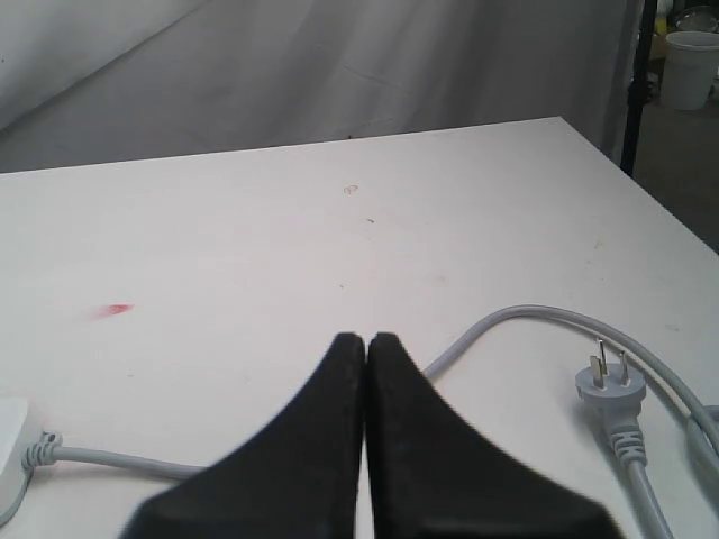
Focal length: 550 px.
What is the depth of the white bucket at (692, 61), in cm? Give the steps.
Physical span ≈ 27.8 cm
Edges: (687, 109), (694, 31)
Apparent span = √((694 - 687)² + (109 - 31)²) = 78 px
Distance = focal length × physical span / apparent span = 550 × 27.8 / 78 = 196.0 cm
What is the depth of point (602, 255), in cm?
44.5
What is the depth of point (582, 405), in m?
0.327
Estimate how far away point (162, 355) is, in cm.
38.3
